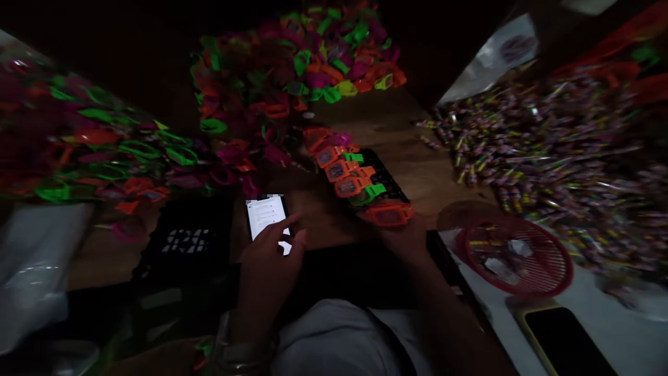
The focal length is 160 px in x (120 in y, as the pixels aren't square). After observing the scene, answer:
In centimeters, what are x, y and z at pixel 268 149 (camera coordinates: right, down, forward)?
(-12.0, -10.3, 32.9)

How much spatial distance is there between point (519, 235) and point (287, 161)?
0.47 metres

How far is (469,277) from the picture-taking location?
0.26m

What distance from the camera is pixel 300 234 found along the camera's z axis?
0.716 feet

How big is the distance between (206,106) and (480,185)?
0.63 metres

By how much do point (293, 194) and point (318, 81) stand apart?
0.38 metres

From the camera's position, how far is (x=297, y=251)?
197 millimetres

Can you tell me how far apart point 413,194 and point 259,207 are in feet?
0.96

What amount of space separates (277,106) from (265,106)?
0.095ft

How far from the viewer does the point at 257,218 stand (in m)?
0.30

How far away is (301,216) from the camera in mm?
305

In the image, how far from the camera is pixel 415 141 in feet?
1.21

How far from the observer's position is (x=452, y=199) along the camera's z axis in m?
0.31

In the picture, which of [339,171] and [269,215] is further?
[269,215]

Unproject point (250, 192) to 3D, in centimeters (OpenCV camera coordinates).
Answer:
(-14.7, 1.0, 30.9)

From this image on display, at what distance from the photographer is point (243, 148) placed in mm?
351

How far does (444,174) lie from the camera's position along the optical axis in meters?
0.33

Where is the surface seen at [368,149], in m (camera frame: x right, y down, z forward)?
(0.088, -0.115, 0.361)

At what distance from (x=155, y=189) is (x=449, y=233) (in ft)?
1.92

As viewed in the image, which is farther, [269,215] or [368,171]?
[269,215]
